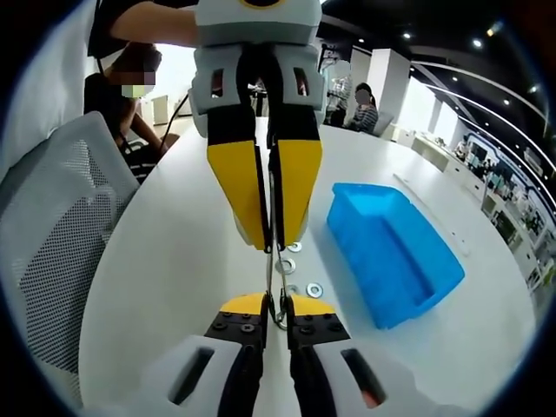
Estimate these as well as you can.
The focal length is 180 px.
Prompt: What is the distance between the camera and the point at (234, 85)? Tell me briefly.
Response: I'd estimate 3.0 in.

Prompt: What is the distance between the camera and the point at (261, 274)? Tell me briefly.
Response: Depth: 6.3 in.

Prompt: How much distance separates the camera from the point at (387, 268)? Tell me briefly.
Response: Close to 5.0 in.

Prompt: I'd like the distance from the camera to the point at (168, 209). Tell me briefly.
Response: That's 8.1 in.

